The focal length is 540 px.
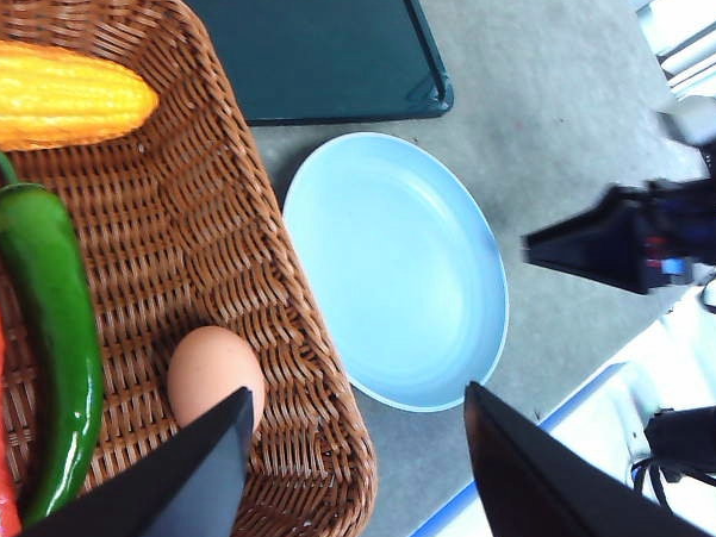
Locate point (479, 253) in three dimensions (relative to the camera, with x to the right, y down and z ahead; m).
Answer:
(0.101, -0.013, 0.449)

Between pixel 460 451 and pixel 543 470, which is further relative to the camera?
pixel 460 451

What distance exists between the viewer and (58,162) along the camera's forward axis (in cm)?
27.6

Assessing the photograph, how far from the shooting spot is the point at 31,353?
0.237 meters

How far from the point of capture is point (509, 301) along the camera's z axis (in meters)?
0.472

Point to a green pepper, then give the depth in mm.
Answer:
(53, 339), 225 mm

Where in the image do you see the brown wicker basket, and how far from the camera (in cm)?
(246, 222), 28.2 cm

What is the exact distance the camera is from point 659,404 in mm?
553

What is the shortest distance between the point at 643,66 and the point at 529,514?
92.3cm

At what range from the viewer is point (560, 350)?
0.490 m

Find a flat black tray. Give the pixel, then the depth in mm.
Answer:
[315,44], 418 mm

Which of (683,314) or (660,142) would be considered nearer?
(683,314)

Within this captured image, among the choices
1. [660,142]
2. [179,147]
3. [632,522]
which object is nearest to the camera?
[632,522]

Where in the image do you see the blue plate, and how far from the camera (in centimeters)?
[399,270], 40.6 centimeters

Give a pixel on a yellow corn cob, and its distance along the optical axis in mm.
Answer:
(53, 92), 242 mm

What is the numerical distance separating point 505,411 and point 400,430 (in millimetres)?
266

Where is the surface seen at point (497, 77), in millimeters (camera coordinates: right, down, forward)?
(147, -201, 571)

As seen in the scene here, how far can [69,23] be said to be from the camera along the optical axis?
0.887ft

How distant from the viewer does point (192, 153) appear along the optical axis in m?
0.292

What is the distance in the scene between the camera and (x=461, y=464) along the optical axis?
38.3 cm

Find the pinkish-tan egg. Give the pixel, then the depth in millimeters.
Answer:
(211, 370), 254 millimeters

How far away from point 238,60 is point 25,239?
0.660 feet

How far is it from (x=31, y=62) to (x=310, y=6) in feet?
0.807
